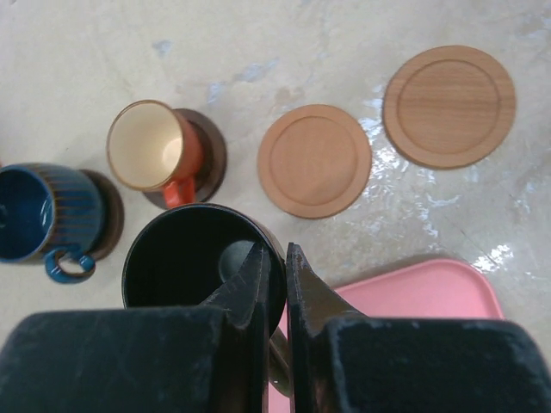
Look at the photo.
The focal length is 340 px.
Query: How far away does the surface at 514,317 sit from the point where this was shot?
[a] 83 millimetres
[b] 238 millimetres
[c] 141 millimetres
[d] 49 millimetres
Result: b
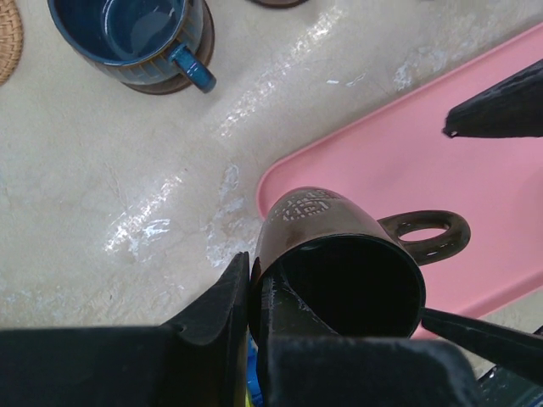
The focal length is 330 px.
Query: How far away does the surface at 287,206 sit from the point where this was shot?
[a] 728 millimetres
[b] 154 millimetres
[c] 334 millimetres
Result: b
